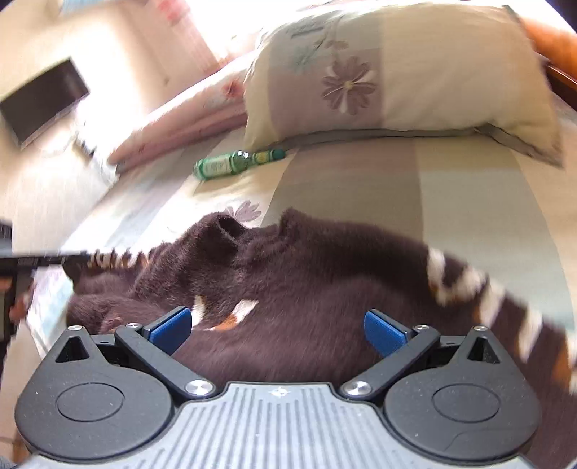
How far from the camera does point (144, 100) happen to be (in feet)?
6.66

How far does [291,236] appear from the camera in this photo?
0.36 meters

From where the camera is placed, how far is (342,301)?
10.12 inches

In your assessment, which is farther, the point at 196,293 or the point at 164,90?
the point at 164,90

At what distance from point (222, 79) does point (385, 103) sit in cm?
57.5

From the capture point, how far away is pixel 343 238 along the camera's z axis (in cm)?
29.6

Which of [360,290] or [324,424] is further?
[360,290]

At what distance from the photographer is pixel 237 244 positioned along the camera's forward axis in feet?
1.31

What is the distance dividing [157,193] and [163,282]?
0.49 m

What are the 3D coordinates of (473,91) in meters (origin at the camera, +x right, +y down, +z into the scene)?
(0.302, -0.244, 0.282)

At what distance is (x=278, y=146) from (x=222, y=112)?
15.10 inches

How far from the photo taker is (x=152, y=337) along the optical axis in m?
0.09

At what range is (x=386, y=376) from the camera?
6.0 cm

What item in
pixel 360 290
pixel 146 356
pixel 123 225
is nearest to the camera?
pixel 146 356

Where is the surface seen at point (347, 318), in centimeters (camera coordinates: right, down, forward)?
(6.4, 6.5, 23.8)

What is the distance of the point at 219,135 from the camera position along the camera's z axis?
91.1 centimetres

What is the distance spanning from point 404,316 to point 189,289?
0.977 feet

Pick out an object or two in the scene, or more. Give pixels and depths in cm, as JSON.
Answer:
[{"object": "sweater", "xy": [317, 289], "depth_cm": 28.7}]
